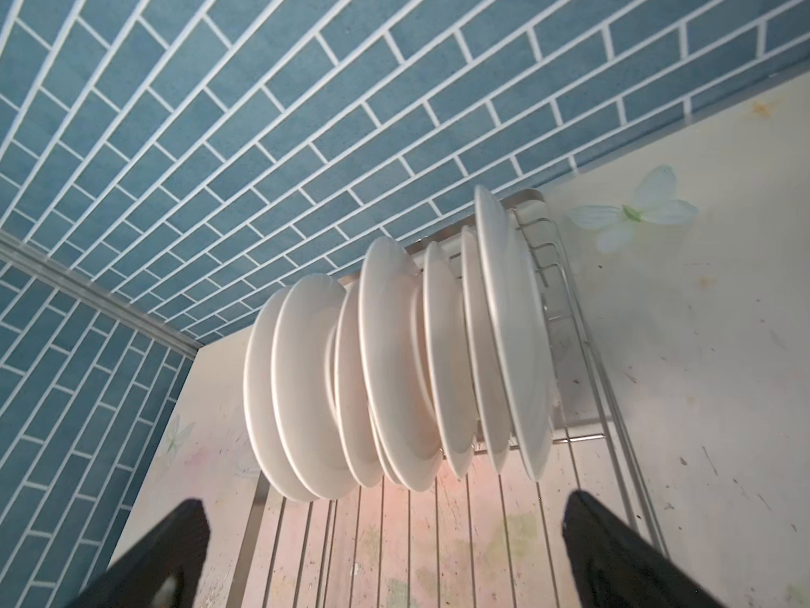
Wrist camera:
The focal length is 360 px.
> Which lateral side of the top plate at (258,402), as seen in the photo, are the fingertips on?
right
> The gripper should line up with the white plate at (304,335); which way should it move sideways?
left
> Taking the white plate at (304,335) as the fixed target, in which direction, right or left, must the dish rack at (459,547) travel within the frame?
left
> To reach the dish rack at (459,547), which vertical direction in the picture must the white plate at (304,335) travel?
down
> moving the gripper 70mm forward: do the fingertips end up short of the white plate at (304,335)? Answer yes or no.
yes
